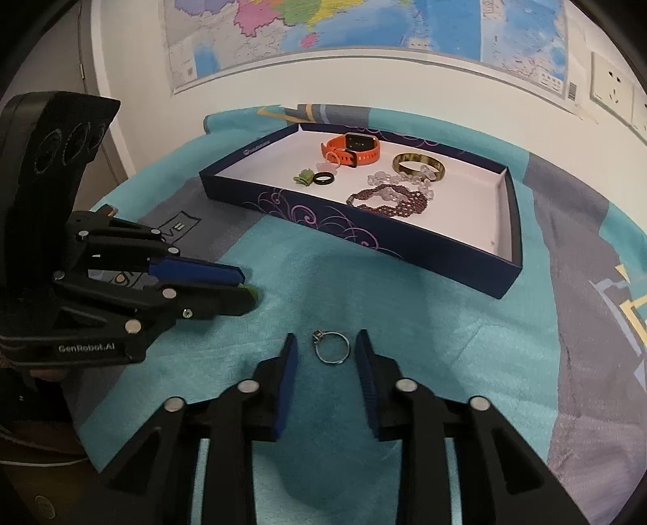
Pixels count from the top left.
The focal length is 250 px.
The camera is separated from the point at 329,488 by 80mm.
The camera is separated from the point at 346,353 by 124mm.
The range from the camera to the point at 453,203 is 206mm.
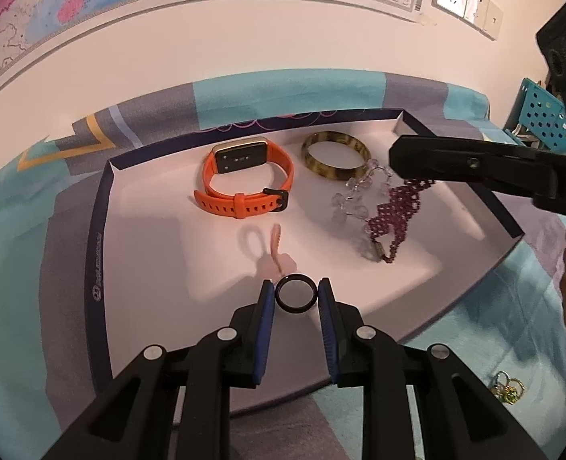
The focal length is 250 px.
The camera is separated from the point at 272,298 by 109mm.
The camera is separated from the point at 468,279 by 142mm.
The range from the camera to the point at 119,192 is 168mm.
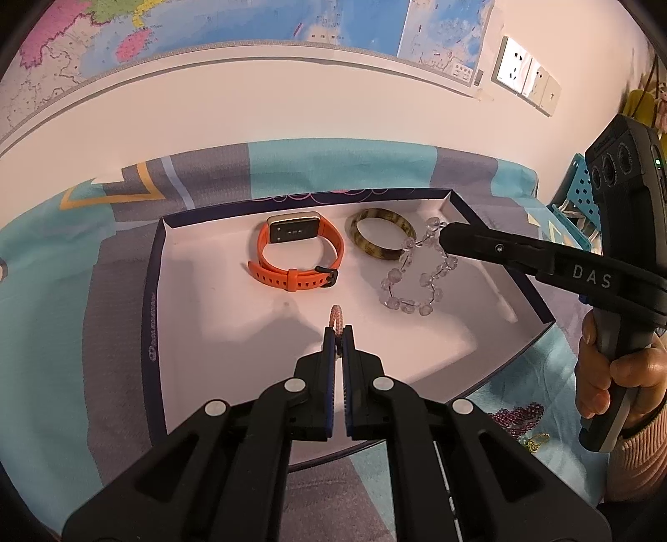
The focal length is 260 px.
The camera is separated from the point at 334,168 by 281mm.
The camera is separated from the point at 516,398 by 147mm.
The range from the camera to the point at 216,359 is 139mm.
